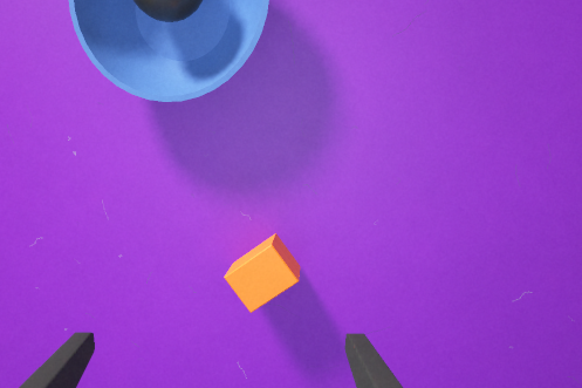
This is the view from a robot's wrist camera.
Give the end-effector-frame move to the bowl near (169, 47), all three parts. Use cm. Roughly is fine. Leave out the unit. Positive means right and down and forward. [-4, -11, +14]
gripper pushed 6 centimeters where it points... still short of the block near (264, 273)? (Y/N) Y
How much farther forward along the gripper's pointing direction is point (426, 290) than the fingertips, in cm? Roughly is fine. Leave out the unit. 11
So if I just push forward from here, do I pass within 1 centimeter of the block near (264, 273)? (Y/N) N
In this wrist-cam shot, is point (426, 290) right of the fingers? (Y/N) Y
